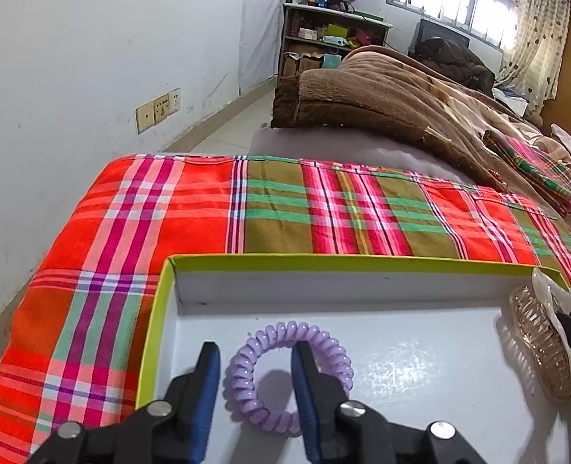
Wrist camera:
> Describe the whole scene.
A white box with a yellow-green rim sits on a colourful plaid cloth, with a purple coiled ring inside it. Dark gripper fingers reach in from the bottom edge. Behind the box are a rumpled brown blanket, a pale wall with sockets, a shelf and a bright window with a curtain.
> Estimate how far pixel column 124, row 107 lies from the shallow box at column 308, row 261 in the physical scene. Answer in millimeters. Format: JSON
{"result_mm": 908}
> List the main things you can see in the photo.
Purple coil hair tie, white box, plaid cloth, brown blanket, wall sockets, shelf, curtain
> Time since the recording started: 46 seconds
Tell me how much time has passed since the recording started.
46 seconds have passed since the recording started.
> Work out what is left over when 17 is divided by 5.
Dividing 17 by 5 leaves a remainder of 2.
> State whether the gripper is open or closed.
Open
